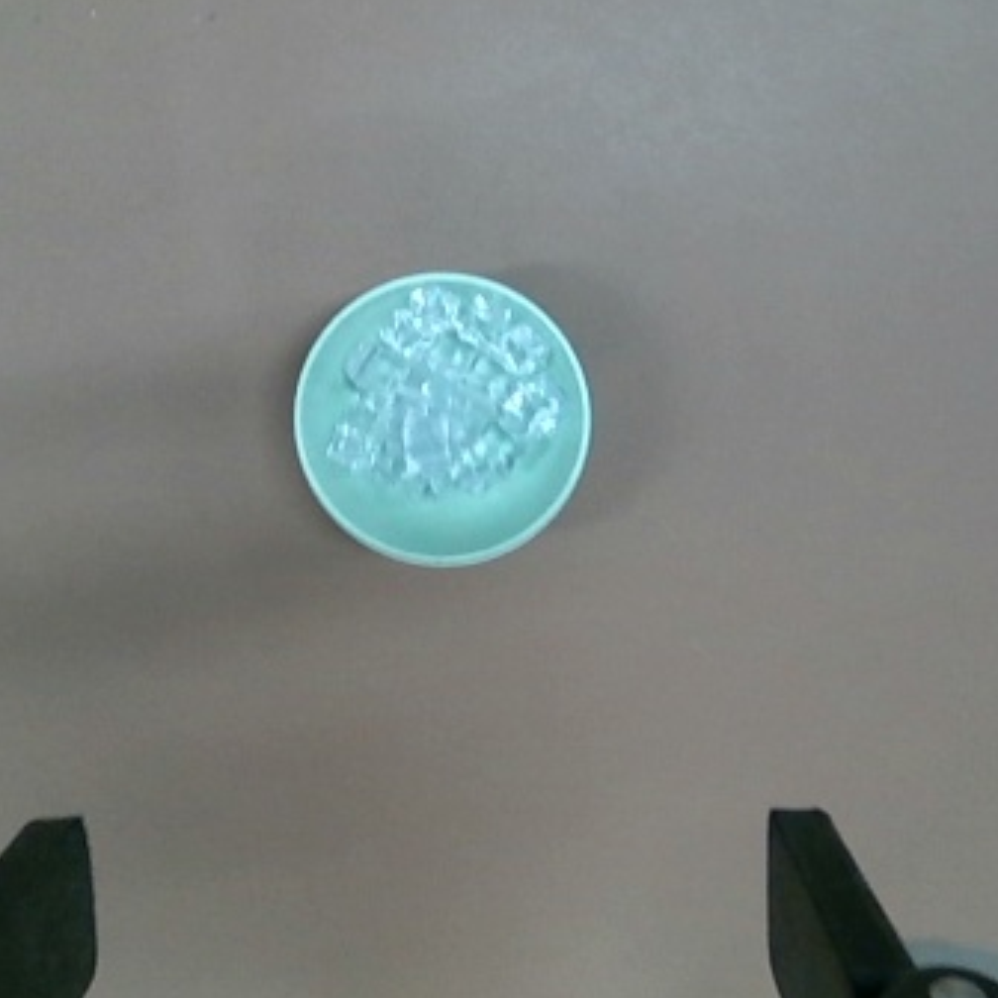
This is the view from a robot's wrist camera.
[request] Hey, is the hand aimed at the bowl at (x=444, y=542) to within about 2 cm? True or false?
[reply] False
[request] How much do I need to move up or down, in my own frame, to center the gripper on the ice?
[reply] Nudge it 2.6 cm up.
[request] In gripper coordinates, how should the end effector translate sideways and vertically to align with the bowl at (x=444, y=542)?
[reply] You'd move 1.5 cm left and 4.3 cm down.
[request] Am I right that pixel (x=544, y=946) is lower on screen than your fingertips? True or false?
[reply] True.
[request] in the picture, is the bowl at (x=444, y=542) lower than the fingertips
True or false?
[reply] False.
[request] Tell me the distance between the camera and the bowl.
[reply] Close to 53.9 cm.
